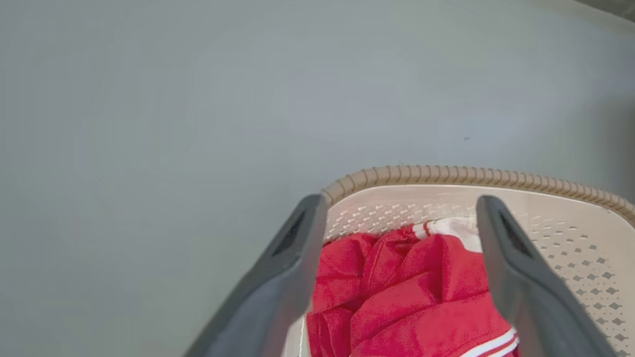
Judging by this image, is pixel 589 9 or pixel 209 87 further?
pixel 589 9

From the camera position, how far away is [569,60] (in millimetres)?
459

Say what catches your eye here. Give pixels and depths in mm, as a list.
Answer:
- basket (591, 244): 265 mm

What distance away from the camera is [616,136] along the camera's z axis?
0.44m

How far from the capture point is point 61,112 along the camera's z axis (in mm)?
326

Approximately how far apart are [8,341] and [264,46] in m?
0.30

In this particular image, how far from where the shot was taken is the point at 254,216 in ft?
1.08

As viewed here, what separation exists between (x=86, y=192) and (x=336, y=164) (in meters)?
0.20

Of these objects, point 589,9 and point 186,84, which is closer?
point 186,84

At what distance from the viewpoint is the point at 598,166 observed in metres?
0.42

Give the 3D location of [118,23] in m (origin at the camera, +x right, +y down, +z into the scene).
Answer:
(-0.169, -0.134, 0.357)

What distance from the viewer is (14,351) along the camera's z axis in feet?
0.90

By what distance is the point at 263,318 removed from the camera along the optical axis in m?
0.07

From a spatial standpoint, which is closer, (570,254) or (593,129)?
(570,254)

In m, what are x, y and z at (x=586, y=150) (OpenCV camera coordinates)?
(0.334, -0.036, 0.421)

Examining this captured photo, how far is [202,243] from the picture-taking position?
0.32 metres

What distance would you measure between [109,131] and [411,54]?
295 mm

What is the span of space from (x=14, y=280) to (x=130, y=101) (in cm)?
15.3
